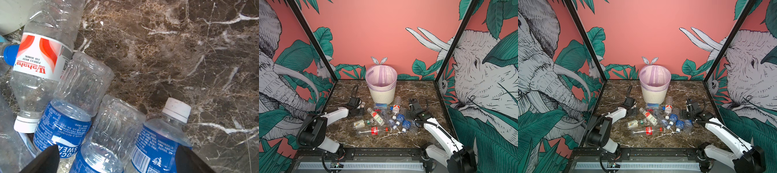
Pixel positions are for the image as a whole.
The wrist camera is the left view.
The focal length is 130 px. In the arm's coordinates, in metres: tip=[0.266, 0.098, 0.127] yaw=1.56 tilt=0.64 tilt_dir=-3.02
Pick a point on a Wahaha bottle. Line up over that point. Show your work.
Wahaha bottle: pixel (44, 54)
Spot straight below the gripper: (119, 134)
Error right in the picture ≈ -0.096 m
Error up in the picture ≈ 0.090 m
Picture right, in the arm's axes = (cos(yaw), sin(yaw)) = (cos(1.56), sin(1.56)) = (0.011, 1.000)
Picture up, in the arm's axes = (-sin(yaw), cos(yaw)) = (-1.000, 0.011)
Move = error right · picture right + error up · picture up = -0.096 · (0.011, 1.000) + 0.090 · (-1.000, 0.011) = (-0.091, -0.095) m
New position = tip + move = (0.266, 0.098) + (-0.091, -0.095) = (0.175, 0.003) m
Length of the move = √((-0.091)² + (-0.095)²) = 0.132 m
Already lined up (within 0.02 m)? 0.132 ≥ 0.02, so no
